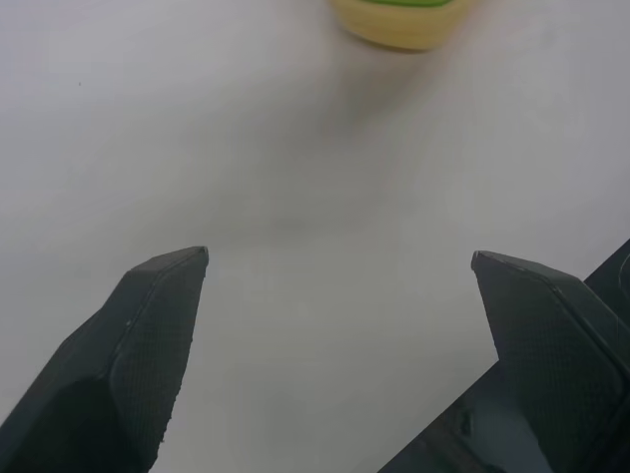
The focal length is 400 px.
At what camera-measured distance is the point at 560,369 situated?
0.066 meters

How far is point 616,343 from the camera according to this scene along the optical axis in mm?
59

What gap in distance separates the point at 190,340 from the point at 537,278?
7.3cm

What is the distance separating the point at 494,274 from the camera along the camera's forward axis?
9.1 cm

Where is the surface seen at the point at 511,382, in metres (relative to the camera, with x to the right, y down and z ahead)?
(0.040, 0.030, 0.079)

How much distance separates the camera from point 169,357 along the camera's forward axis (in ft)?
0.244

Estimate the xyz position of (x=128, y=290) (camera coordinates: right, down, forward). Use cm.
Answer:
(-3.3, 1.0, 6.9)

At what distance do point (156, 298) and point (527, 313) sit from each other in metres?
0.070

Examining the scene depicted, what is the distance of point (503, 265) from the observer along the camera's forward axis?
8.8 cm

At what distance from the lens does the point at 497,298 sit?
0.089 m

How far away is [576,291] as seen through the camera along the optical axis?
0.070 metres

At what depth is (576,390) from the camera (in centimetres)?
6.2

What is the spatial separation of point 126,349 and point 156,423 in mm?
19

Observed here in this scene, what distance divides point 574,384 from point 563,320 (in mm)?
10

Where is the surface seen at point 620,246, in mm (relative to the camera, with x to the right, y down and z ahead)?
(123, 4, 157)

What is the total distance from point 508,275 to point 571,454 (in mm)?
35

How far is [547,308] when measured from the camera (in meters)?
0.070
